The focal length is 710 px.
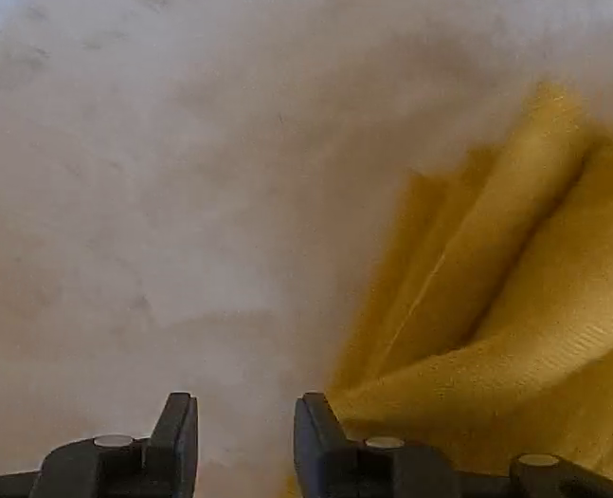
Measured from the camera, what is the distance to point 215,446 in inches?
10.25

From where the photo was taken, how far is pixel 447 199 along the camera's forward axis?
0.269 metres

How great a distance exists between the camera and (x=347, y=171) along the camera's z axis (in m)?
0.316

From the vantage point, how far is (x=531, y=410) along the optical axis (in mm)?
180

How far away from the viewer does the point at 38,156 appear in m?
0.480

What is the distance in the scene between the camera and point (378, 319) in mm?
254

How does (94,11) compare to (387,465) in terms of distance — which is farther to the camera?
(94,11)

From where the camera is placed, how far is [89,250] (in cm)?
38.1

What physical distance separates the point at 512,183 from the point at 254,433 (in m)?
0.129

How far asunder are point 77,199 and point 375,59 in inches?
7.93

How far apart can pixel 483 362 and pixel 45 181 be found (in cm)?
36.4

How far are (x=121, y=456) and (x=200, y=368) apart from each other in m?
0.196

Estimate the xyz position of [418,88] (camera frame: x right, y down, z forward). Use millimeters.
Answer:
(54, -75, 326)

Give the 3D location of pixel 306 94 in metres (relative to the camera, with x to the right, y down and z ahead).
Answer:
(0.001, -0.081, 0.365)

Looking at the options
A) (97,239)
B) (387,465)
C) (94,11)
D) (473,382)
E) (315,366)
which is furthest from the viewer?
(94,11)

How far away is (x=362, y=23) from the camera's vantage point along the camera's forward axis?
1.246ft

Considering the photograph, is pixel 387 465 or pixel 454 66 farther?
pixel 454 66

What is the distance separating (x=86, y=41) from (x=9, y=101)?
0.085 metres

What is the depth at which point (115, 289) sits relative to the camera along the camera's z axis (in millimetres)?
348

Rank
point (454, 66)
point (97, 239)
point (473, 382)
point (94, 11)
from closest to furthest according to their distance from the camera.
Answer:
1. point (473, 382)
2. point (454, 66)
3. point (97, 239)
4. point (94, 11)

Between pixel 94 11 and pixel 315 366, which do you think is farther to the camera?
pixel 94 11

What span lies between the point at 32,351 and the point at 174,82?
19.7 centimetres

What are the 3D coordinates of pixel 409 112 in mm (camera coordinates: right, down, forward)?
(48, -62, 318)
